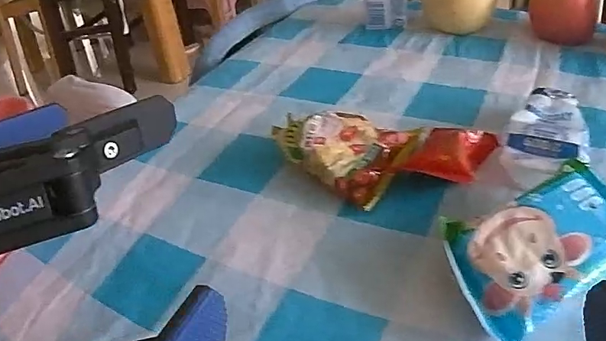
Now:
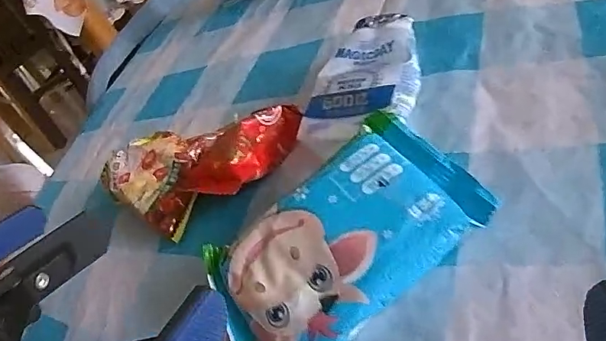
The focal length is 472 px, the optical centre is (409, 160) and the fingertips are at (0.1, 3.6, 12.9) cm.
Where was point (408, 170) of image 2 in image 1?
[605, 203]
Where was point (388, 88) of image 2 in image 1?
[575, 145]
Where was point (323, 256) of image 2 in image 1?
[554, 244]
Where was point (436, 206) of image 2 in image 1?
out of view
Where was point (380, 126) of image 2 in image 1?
[579, 169]
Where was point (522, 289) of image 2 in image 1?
out of view
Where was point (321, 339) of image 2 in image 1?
[551, 301]
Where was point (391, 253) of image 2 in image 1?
[601, 253]
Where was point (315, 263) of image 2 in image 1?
[548, 248]
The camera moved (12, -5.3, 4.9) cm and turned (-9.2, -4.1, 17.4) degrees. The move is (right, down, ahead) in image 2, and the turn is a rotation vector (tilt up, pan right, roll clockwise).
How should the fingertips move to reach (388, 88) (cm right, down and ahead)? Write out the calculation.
Match in image 1: (575, 145)
Lens distortion: small
With the camera's turn undone = (575, 145) rotated by (9.2, 4.1, -17.4) degrees = (594, 10)
Shift in x = 594 - 388 = 206 px
Pixels from centre = 594 - 409 = 185 px
Depth = (focal length * move right - pixels from centre * move ahead) / shift = (472 * 12 - 185 * 4.9) / 206 = (5664 - 906.5) / 206 = 4757.5 / 206 = 23.1 cm
Right of the camera = (x - centre x) * depth / focal length = (388 - 409) * 23.1 / 472 = -1.0 cm
Down from the camera = (y - centre y) * depth / focal length = (88 - 160) * 23.1 / 472 = -3.5 cm
Offset = (right, down, depth) - fingertips = (-1.0, -3.5, 23.1) - (0.1, 3.6, 12.9) = (-1.1, -7.1, 10.2) cm
Between the fingers? no
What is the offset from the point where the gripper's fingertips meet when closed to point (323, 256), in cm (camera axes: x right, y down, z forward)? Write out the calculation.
Match in image 1: (554, 244)
Lens distortion: small
With the camera's turn undone = (554, 244) rotated by (9.2, 4.1, -17.4) degrees = (598, 117)
Shift in x = 598 - 323 = 275 px
Pixels from centre = 598 - 409 = 189 px
Depth = (focal length * move right - pixels from centre * move ahead) / shift = (472 * 12 - 189 * 4.9) / 275 = (5664 - 926.1) / 275 = 4737.9 / 275 = 17.2 cm
Right of the camera = (x - centre x) * depth / focal length = (323 - 409) * 17.2 / 472 = -3.1 cm
Down from the camera = (y - centre y) * depth / focal length = (256 - 160) * 17.2 / 472 = 3.5 cm
Offset = (right, down, depth) - fingertips = (-3.1, 3.5, 17.2) - (0.1, 3.6, 12.9) = (-3.2, -0.1, 4.3) cm
Between the fingers? no
